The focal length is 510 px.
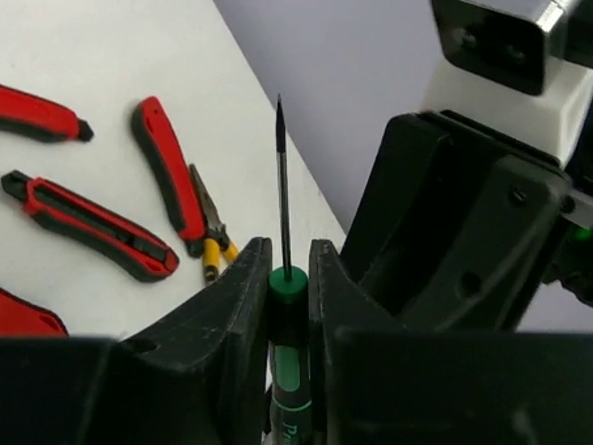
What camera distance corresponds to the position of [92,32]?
0.475 m

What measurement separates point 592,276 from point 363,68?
0.496 m

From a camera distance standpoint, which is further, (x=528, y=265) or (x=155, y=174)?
(x=155, y=174)

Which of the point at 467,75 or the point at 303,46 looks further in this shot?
the point at 303,46

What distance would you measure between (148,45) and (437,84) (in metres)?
0.422

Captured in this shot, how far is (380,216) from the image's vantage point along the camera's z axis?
0.183 meters

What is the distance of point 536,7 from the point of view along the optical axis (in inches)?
5.55

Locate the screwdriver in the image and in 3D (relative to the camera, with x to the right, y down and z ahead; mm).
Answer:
(287,331), at (-2, 29, 137)

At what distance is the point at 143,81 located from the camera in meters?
0.511

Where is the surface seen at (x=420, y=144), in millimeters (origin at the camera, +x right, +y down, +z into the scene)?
(43, -27, 176)

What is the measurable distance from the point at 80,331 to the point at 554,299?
0.619m

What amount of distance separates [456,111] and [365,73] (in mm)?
525

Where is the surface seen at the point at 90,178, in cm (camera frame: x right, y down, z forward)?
(-17.0, -3.7, 42.5)

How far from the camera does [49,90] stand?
0.417m

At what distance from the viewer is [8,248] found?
35.4cm

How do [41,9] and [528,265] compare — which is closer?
[528,265]

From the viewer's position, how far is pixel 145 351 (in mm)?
73

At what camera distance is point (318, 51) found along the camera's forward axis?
696mm
